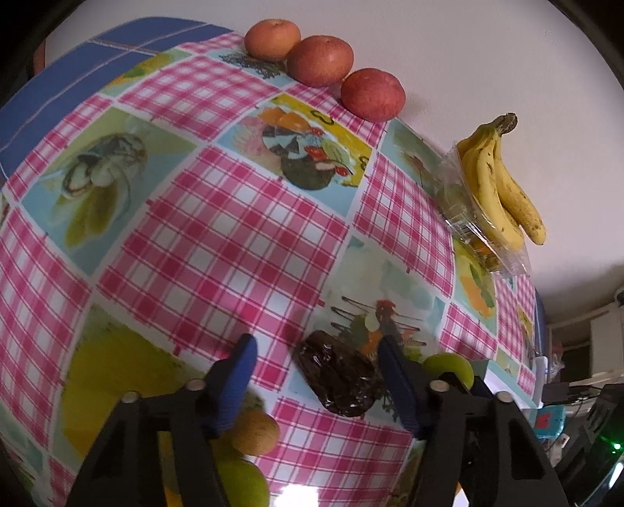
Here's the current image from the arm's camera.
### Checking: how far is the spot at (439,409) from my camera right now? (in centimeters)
6.2

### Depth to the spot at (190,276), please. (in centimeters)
11.8

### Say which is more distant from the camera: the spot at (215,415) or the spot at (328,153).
spot at (328,153)

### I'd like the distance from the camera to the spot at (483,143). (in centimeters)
18.0

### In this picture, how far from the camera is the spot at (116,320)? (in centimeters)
9.2

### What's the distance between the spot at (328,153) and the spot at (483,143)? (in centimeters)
17.1

